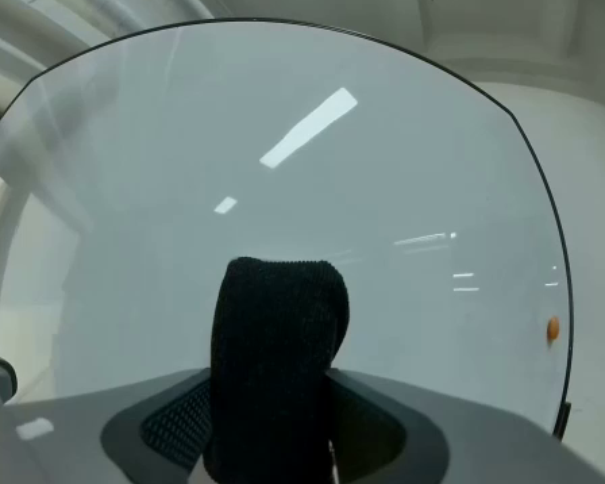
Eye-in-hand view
camera to the eraser seen at (277, 376) distance pls
[A] 0.042 meters
[B] 0.087 meters
=> [B]
Less than 0.36 meters from the camera: is that where the spot at (326, 222) is?
[A] Yes
[B] No
=> [A]
How far off is the spot at (253, 93) from whoever took this picture?
[A] 0.187 meters
[B] 0.376 meters
[C] 0.093 meters
=> [A]
camera to the spot at (131, 377) longer than camera to the spot at (405, 191)?
[A] Yes
[B] No
=> [B]
Camera-to-spot at (228, 341) range?
[A] 0.091 meters
[B] 0.187 meters
[C] 0.131 meters
[D] 0.064 meters
=> [A]
